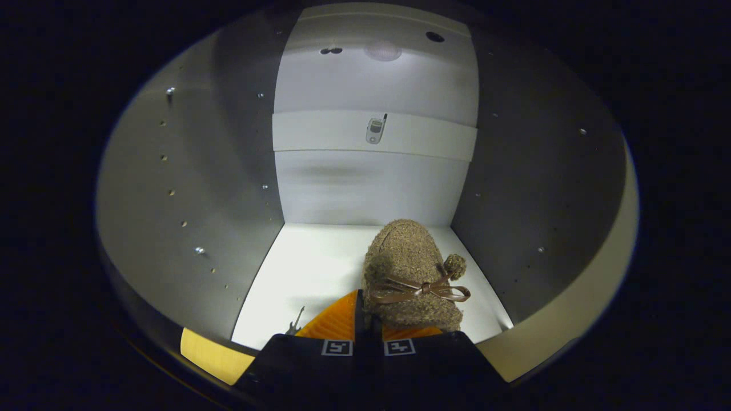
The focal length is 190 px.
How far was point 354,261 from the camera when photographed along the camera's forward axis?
26.6 centimetres

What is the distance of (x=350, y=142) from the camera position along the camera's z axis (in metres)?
0.265

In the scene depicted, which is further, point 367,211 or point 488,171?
point 367,211

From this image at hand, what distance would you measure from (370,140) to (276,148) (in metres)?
0.152

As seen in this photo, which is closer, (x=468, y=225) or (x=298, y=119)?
(x=298, y=119)

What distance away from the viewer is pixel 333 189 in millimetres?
306

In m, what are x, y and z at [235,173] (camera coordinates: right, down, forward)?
(-0.153, -0.051, 0.167)

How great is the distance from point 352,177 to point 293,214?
0.454 feet

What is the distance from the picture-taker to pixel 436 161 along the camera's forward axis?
0.947 ft

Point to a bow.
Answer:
(420, 289)

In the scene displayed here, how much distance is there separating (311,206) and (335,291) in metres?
0.177

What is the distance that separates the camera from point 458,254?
290 millimetres

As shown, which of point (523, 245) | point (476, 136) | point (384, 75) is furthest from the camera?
point (476, 136)

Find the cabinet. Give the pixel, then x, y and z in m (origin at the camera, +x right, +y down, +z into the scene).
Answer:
(308,268), at (-0.088, 0.090, 0.245)

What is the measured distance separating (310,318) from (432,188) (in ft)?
0.971

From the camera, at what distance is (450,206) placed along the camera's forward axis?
341mm

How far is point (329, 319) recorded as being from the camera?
9.2 centimetres

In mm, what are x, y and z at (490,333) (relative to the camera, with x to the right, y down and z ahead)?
(148, 170, 145)

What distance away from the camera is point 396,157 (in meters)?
0.282
